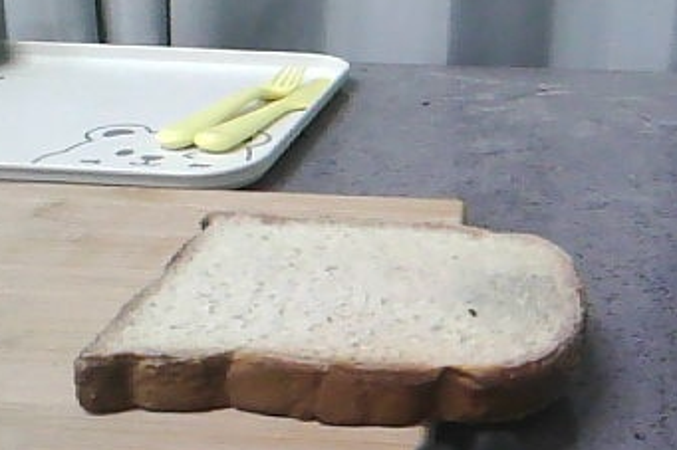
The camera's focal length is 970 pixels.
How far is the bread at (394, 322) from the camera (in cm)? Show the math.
Real size ≈ 13.7 cm
Edges: (120, 311), (580, 331)
Size in pixels = √((580 - 120)² + (331 - 311)²) = 460 px
Depth = focal length × real size / size in pixels = 970 × 13.7 / 460 = 28.9 cm
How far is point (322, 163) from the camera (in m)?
0.529
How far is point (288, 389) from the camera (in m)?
0.269
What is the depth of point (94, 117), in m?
0.586
